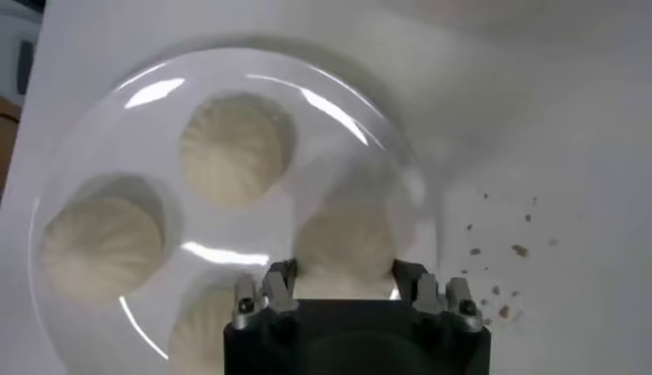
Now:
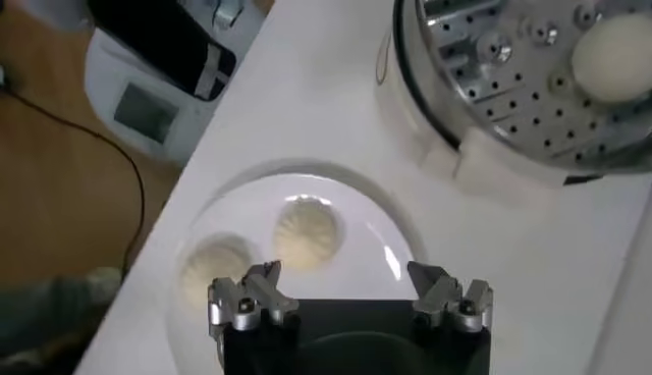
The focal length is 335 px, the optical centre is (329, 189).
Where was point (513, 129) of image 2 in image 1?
out of view
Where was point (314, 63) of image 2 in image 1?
out of view
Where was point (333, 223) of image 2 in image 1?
[268, 117]
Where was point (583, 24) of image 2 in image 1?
out of view
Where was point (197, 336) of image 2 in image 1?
[111, 335]
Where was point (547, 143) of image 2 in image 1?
out of view
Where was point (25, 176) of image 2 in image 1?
out of view
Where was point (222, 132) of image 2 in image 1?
[65, 23]
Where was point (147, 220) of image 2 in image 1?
hidden
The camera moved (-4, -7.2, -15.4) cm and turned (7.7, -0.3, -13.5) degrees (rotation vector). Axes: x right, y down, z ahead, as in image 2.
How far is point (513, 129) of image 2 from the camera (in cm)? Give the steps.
Match in image 1: out of view, so can't triangulate
Depth by eye ≈ 31.7 cm
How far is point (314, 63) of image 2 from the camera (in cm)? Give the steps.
Match in image 1: out of view, so can't triangulate
Depth by eye ≈ 46.7 cm
